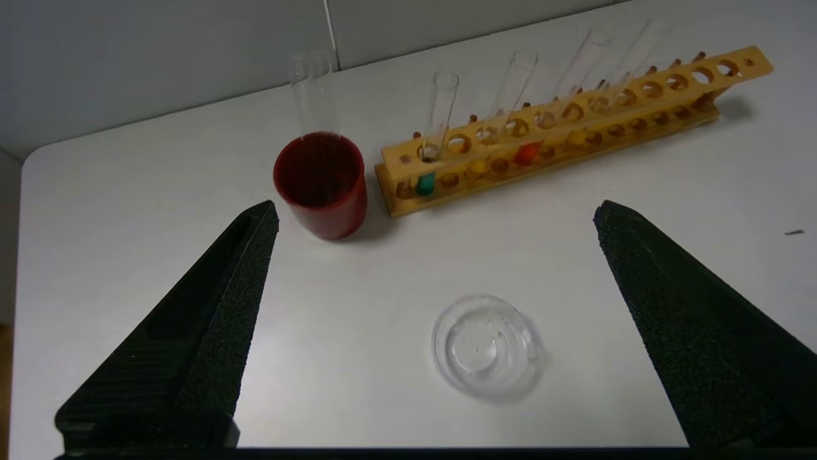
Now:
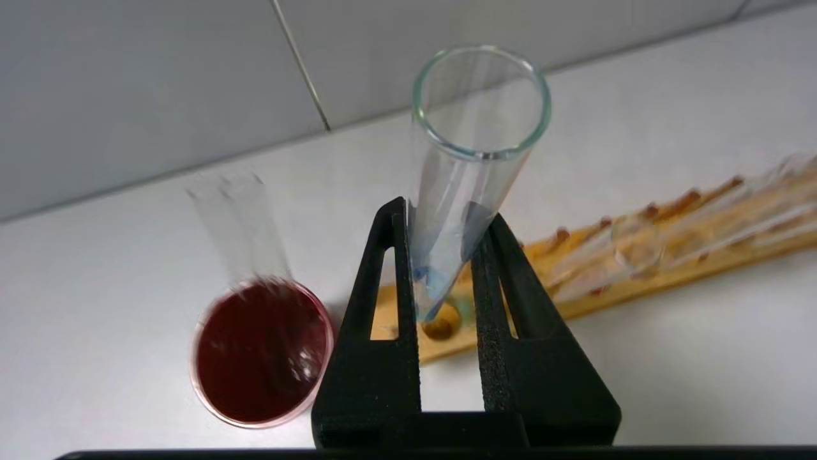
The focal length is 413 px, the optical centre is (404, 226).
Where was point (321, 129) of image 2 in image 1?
[335, 69]
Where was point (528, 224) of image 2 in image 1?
hidden
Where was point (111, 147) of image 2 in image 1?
[190, 70]
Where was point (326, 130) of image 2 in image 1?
[338, 70]
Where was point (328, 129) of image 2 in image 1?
[340, 70]
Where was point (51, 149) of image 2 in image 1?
[150, 68]
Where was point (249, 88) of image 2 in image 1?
[294, 29]
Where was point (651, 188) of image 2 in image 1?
hidden
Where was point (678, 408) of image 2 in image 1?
[578, 230]
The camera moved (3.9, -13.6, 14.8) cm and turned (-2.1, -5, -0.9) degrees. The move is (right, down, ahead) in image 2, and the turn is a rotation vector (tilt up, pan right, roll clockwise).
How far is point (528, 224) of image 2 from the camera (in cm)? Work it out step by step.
Match in image 1: hidden, so can't triangulate
Depth: about 33.8 cm
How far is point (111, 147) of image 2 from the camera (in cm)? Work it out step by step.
Match in image 1: (190, 70)
Lens distortion: small
With the camera's turn undone = (190, 70) rotated by (2.1, 5, 0.9) degrees = (234, 56)
Disparity in x = 234 - 111 = 123 px
Pixels from centre = 234 - 404 = -170 px
Depth = (focal length * move right - pixels from centre * move ahead) / disparity = (413 * 3.9 - (-170) * 14.8) / 123 = (1610.7 - (-2516)) / 123 = 4126.7 / 123 = 33.6 cm
